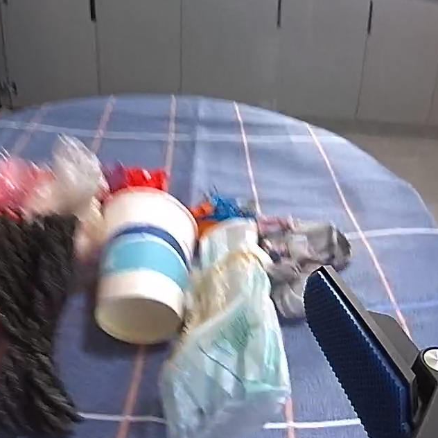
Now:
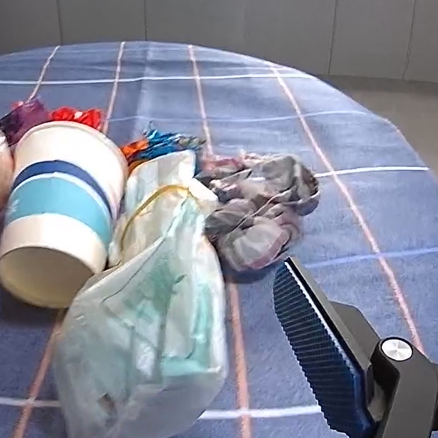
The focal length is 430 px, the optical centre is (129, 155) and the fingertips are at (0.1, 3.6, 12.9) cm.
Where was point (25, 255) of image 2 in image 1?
[125, 303]
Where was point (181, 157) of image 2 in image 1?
[246, 226]
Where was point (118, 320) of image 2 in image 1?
[207, 355]
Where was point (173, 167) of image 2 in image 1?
[241, 234]
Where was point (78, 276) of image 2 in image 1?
[167, 319]
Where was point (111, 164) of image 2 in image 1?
[186, 226]
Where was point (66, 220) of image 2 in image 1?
[156, 274]
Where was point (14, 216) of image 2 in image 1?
[111, 269]
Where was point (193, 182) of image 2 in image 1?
[257, 249]
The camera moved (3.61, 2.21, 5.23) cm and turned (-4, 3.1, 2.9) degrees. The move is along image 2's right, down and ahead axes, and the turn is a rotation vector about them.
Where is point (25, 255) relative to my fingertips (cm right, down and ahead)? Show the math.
Match in image 1: (125, 303)
Lens distortion: small
Without the rotation = (125, 303) rotated by (4, -3.1, -2.9) degrees = (109, 271)
Shift in x = 109 − 25 = 84 px
Pixels from centre = 109 − 129 = -20 px
Depth = (focal length × move right − pixels from centre × move ahead) / shift = (430 × 3.61 − (-20) × 5.23) / 84 = (1552.3 − (-104.6)) / 84 = 1656.9 / 84 = 19.7 cm
Right of the camera ≈ -4.9 cm
Down from the camera ≈ 4.8 cm
Offset = (right, down, depth) − fingertips = (-4.9, 4.8, 19.7) − (0.1, 3.6, 12.9) = (-5.0, 1.2, 6.8) cm
Between the fingers? no
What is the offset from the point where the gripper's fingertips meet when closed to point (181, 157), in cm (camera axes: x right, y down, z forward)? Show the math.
Match in image 1: (246, 226)
Lens distortion: too large to triangulate
Depth by eye ≈ 21.9 cm
Right of the camera = (x − centre x) × depth / focal length = (181 − 129) × 21.9 / 430 = 2.6 cm
Down from the camera = (y − centre y) × depth / focal length = (157 − 155) × 21.9 / 430 = 0.1 cm
Offset = (right, down, depth) − fingertips = (2.6, 0.1, 21.9) − (0.1, 3.6, 12.9) = (2.5, -3.5, 9.0) cm
Between the fingers? no
